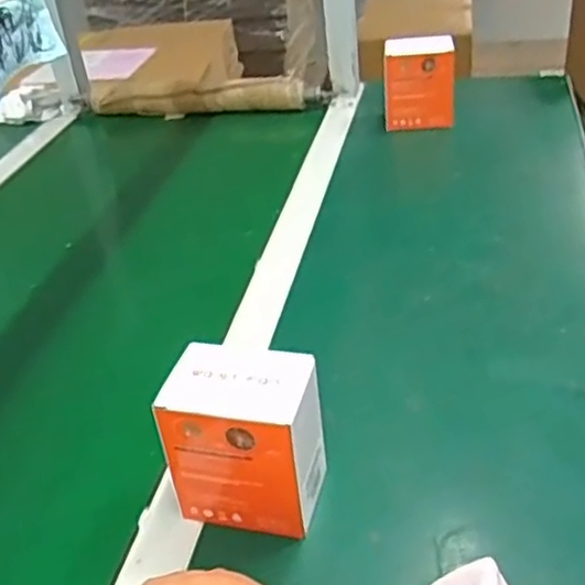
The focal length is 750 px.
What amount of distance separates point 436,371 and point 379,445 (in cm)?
9.4

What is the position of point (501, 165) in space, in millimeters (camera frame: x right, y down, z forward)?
(251, -152, 903)

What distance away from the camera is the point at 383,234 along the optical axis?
0.792 meters

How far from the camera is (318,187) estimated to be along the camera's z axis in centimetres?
88.0

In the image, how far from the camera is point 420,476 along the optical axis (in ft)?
1.697

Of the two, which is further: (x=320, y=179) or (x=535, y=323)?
(x=320, y=179)

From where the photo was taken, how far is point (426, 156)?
95.8 centimetres

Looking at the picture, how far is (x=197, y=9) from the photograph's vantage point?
2709 mm

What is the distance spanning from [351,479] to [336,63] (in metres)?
0.739

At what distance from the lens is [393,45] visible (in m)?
0.980

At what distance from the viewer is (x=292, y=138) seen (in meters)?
1.094

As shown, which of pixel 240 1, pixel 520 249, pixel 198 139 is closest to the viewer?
pixel 520 249

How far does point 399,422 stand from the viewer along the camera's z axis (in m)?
0.562

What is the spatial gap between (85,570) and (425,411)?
10.65 inches

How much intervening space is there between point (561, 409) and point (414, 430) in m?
0.108

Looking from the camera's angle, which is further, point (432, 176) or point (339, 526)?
point (432, 176)

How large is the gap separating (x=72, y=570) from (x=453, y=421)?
0.293 meters

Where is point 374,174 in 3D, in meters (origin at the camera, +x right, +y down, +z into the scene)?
(0.100, -0.144, 0.920)

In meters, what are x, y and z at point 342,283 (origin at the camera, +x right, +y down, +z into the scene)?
(0.047, -0.008, 0.714)

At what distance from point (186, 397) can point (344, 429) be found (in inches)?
6.19

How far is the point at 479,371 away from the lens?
0.598m

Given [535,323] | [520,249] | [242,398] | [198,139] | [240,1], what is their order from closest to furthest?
[242,398] → [535,323] → [520,249] → [198,139] → [240,1]

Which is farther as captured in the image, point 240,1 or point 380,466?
point 240,1
